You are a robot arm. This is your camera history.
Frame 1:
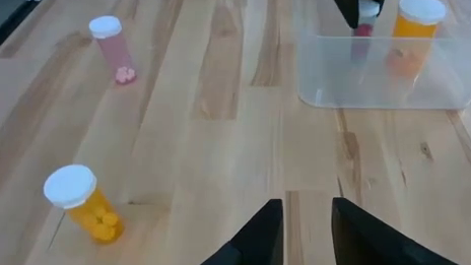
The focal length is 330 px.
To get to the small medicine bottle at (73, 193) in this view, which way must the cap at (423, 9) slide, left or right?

left

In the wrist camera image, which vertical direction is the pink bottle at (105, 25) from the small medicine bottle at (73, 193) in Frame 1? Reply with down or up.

up

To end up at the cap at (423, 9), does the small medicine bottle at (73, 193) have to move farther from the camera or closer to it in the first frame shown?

farther

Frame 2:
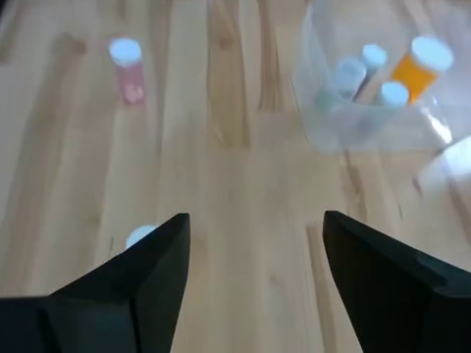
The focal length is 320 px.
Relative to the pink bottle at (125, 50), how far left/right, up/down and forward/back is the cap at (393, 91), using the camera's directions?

right by 0.240m; down by 0.033m; forward by 0.011m

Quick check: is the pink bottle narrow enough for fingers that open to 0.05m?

yes

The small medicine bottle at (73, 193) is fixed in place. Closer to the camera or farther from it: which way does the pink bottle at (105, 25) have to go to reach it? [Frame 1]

closer

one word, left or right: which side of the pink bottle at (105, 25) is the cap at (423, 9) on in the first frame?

right

